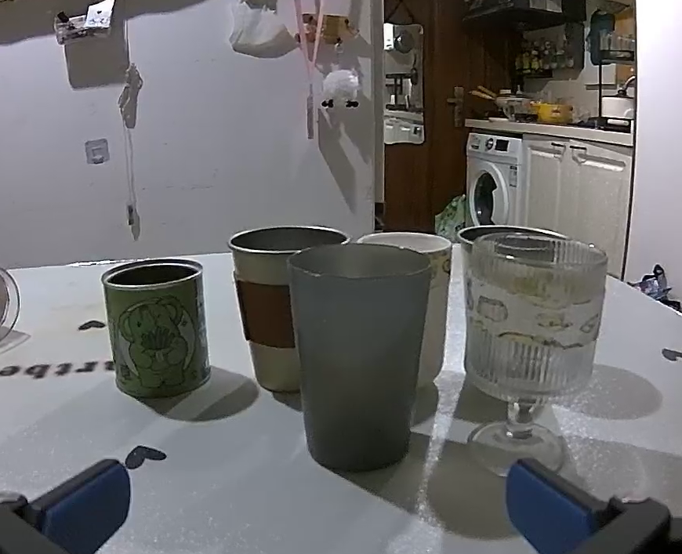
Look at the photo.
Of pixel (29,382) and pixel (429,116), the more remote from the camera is pixel (429,116).
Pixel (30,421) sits 34 cm from the camera.
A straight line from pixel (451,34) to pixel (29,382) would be 343 cm long.
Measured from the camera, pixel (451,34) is 331 cm away.
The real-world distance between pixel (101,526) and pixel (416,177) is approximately 343 cm.
